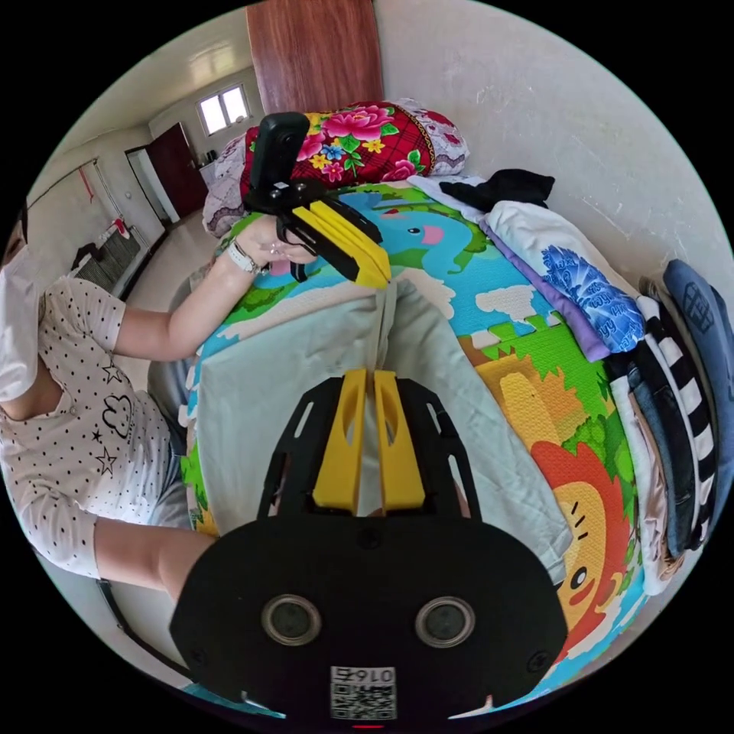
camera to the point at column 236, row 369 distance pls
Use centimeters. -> 32.1
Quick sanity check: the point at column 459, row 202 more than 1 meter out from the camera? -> No
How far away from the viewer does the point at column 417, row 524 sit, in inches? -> 1.9
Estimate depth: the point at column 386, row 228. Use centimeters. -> 51.4
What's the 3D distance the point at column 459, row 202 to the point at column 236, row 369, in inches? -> 32.6
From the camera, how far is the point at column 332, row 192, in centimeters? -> 67.7
